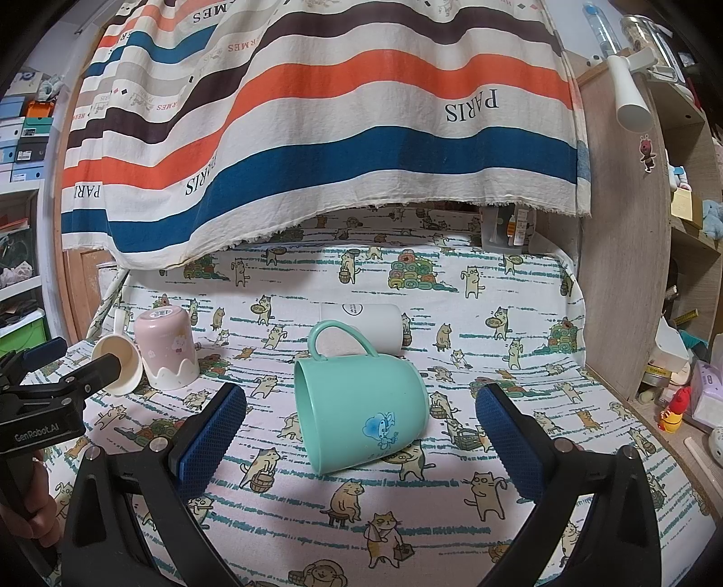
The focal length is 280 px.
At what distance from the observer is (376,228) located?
55.1 centimetres

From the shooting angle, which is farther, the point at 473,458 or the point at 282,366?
the point at 282,366

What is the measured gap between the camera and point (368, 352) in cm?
21.1

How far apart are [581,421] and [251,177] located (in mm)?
501

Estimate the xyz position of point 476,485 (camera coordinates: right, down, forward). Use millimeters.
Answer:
(90, 142, 171)

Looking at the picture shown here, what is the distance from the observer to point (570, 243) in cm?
39.0

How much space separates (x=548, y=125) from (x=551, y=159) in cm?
5.7

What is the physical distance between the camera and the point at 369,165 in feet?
1.11

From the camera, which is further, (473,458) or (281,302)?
(281,302)

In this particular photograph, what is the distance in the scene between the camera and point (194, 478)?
0.197 feet

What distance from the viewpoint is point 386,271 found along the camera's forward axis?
427 millimetres

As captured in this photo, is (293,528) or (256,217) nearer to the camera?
(293,528)

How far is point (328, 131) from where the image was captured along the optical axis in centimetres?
34.8

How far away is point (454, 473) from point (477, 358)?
0.807 ft

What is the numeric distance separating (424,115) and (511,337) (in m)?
0.37

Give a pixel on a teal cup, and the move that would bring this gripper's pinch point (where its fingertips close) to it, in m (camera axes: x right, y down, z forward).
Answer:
[362, 407], offset (-0.001, 0.029, 0.042)

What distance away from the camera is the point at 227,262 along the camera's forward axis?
1.494 feet

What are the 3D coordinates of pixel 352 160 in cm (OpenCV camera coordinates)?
(-1.4, -20.3, 35.2)
